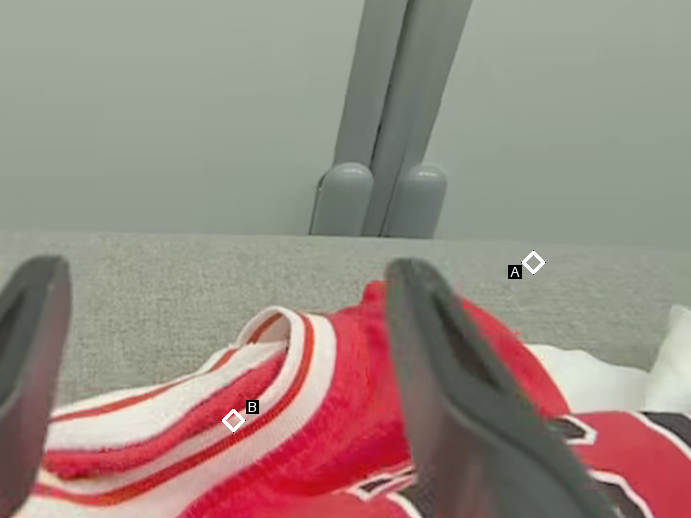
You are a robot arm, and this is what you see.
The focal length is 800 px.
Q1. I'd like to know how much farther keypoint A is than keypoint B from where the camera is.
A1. 6.2 inches behind.

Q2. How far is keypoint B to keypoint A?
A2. Approximately 7.7 inches.

